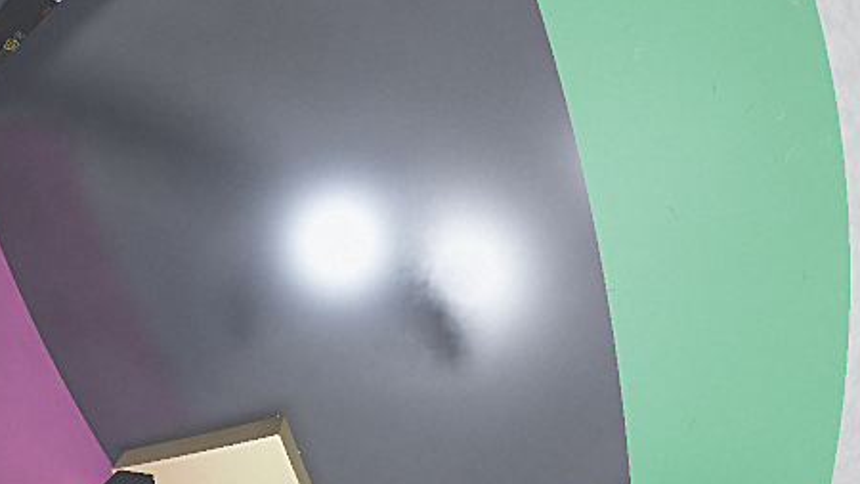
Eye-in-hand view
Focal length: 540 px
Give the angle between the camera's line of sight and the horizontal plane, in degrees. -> ~79 deg
